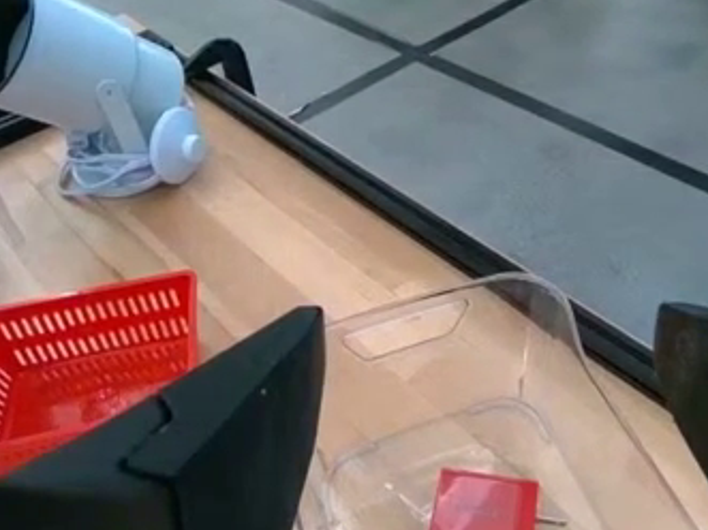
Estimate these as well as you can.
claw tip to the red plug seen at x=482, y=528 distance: 12 in.
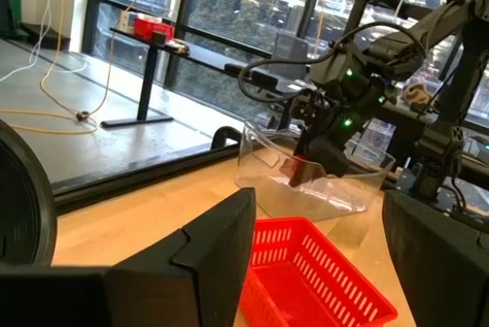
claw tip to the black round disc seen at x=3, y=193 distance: 6 in.
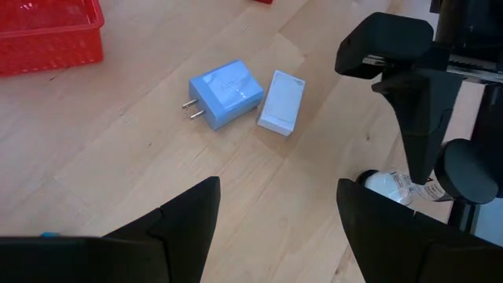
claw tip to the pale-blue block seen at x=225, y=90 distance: 6 in.
